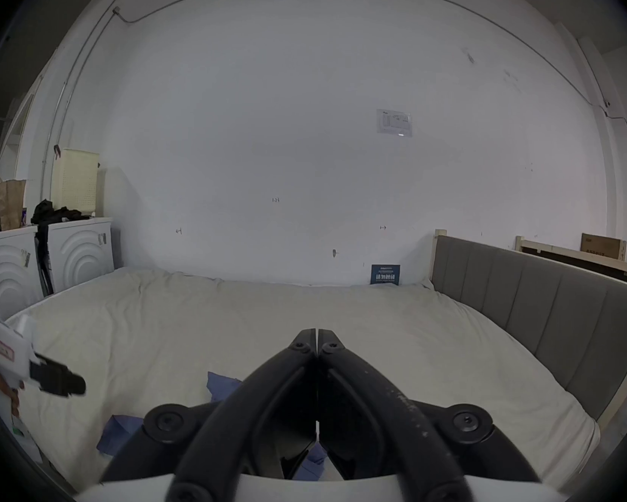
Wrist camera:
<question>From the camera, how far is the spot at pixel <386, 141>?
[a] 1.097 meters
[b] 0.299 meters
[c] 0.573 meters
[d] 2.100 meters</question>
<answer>[a] 1.097 meters</answer>
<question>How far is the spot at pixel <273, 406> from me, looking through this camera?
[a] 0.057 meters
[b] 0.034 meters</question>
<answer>[a] 0.057 meters</answer>
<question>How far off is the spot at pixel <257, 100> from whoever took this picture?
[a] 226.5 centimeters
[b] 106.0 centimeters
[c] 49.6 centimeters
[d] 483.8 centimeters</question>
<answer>[b] 106.0 centimeters</answer>
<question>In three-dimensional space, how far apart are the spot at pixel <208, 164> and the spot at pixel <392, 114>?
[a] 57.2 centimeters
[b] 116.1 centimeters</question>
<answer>[b] 116.1 centimeters</answer>
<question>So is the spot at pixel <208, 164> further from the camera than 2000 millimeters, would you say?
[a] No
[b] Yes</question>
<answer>[a] No</answer>
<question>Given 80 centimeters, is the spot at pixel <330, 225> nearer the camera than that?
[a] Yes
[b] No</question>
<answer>[b] No</answer>
